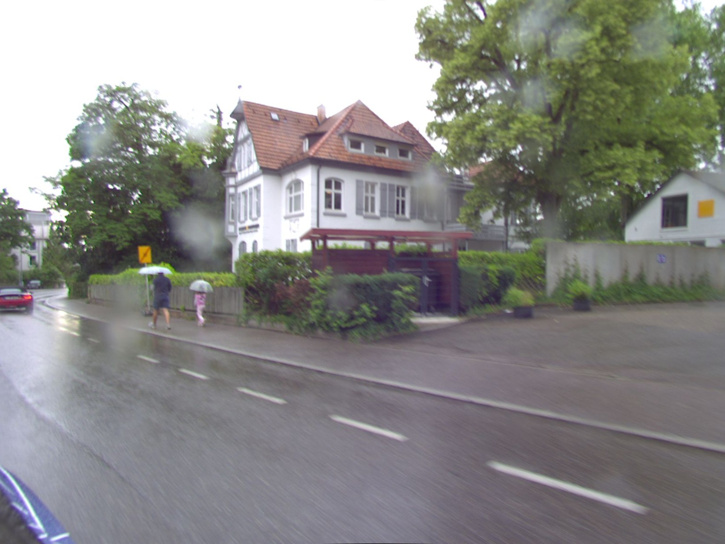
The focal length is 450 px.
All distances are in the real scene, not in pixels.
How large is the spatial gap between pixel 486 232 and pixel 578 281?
14.7 meters

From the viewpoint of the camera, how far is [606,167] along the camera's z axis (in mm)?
18722

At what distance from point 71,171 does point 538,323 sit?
34.6 metres

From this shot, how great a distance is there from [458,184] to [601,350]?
24743 millimetres

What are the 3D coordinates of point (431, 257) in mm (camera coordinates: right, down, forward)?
(1923, -386, 12449)

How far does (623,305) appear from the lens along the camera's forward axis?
14595mm

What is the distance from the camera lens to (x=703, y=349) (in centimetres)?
706

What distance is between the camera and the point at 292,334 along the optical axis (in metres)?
11.2

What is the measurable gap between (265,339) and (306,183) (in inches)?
622

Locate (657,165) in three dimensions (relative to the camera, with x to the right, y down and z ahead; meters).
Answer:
(12.90, -4.53, 19.22)

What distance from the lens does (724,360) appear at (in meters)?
6.56

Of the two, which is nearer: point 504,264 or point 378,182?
point 504,264

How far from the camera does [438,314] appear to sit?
12567mm

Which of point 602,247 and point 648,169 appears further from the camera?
point 648,169

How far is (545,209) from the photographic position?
22505mm

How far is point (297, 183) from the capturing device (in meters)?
27.2

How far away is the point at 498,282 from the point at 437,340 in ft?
19.7

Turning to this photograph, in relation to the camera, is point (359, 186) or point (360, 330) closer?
point (360, 330)

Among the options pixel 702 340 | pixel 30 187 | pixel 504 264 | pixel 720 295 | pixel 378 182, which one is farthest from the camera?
pixel 30 187

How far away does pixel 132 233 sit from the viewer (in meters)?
34.0

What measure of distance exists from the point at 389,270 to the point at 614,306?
7.72m

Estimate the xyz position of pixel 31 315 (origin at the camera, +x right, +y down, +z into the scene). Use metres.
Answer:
(-14.59, 1.88, 20.69)

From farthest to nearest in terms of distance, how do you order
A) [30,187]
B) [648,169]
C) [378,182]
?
[30,187]
[378,182]
[648,169]
